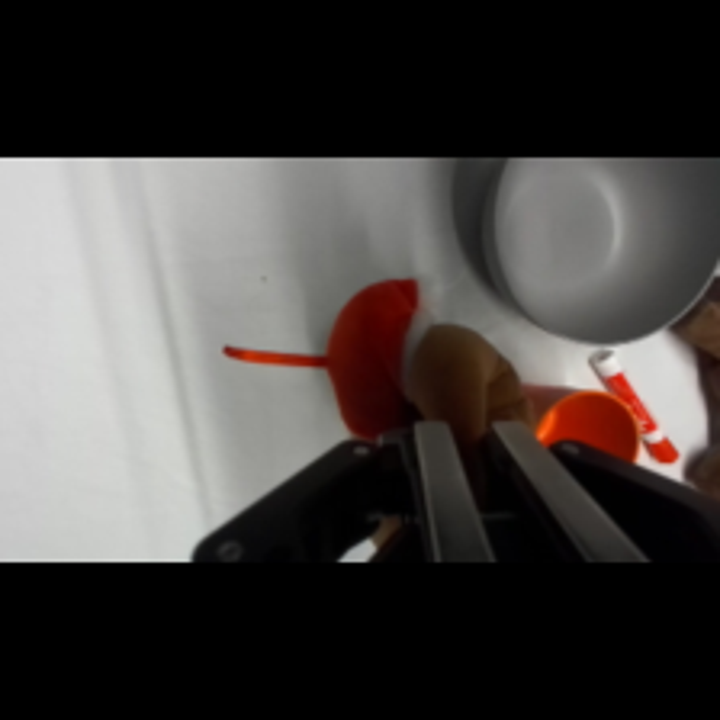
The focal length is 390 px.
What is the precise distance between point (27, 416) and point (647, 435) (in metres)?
0.509

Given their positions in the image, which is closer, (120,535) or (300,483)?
(300,483)

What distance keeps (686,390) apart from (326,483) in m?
0.399

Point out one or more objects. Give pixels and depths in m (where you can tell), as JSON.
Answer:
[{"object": "potato", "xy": [467, 374]}, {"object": "orange cup", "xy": [589, 425], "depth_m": 0.302}]

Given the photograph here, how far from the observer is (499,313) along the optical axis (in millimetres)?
324

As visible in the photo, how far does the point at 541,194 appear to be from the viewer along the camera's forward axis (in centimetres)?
31.4

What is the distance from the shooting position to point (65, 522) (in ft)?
1.009

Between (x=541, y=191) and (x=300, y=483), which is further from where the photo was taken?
(x=541, y=191)

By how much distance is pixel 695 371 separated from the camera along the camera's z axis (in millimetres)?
352

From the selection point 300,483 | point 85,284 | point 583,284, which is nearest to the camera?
point 300,483

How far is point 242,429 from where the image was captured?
1.027ft

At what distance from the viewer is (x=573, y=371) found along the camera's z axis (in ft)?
1.111

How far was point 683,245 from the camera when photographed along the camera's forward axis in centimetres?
29.5

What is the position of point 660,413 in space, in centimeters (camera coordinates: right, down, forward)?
(27.2, 4.4, 35.4)

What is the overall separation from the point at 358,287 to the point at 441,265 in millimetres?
70

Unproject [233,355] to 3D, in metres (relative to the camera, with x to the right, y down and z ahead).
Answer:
(-0.100, -0.008, 0.304)

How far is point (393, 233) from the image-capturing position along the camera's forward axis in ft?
1.003

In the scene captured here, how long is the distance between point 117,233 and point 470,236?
268mm
